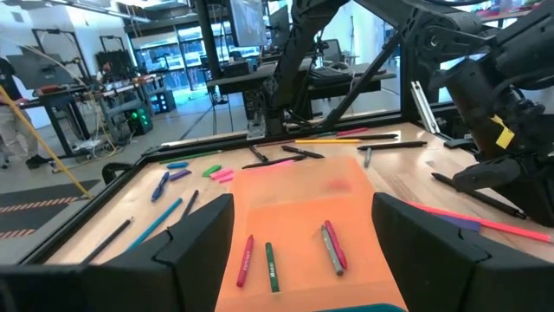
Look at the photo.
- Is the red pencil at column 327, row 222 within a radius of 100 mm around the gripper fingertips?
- no
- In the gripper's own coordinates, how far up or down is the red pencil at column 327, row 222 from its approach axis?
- down by 159 mm
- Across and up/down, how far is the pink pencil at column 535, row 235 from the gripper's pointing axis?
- right by 277 mm; down by 132 mm
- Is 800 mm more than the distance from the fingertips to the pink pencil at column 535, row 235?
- yes
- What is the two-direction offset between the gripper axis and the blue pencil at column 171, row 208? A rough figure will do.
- left by 203 mm; down by 197 mm
